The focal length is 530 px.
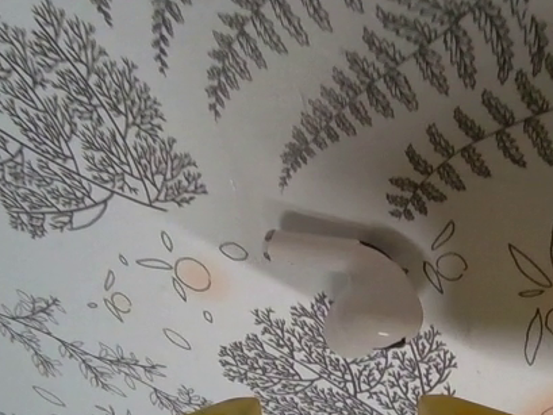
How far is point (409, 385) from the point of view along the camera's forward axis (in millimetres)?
113

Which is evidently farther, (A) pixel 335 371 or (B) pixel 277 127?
(A) pixel 335 371

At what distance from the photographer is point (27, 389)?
0.568 feet

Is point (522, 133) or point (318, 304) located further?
point (318, 304)

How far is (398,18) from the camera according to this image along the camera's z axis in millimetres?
80

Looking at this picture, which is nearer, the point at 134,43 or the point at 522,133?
the point at 522,133

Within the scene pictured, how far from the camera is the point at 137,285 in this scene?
0.131 metres

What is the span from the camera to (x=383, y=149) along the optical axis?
0.091m

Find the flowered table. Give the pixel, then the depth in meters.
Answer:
(60,98), 0.113 meters

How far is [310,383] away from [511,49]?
8.6cm

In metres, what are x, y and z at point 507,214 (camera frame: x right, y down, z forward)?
(0.040, 0.001, 0.087)

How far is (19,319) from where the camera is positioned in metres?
0.157

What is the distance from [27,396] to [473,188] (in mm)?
157

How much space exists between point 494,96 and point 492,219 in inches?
0.85

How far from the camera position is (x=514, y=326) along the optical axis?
0.315 feet

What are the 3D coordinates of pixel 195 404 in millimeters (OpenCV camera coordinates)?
(-22, 53, 145)

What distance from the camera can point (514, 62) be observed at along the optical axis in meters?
0.076
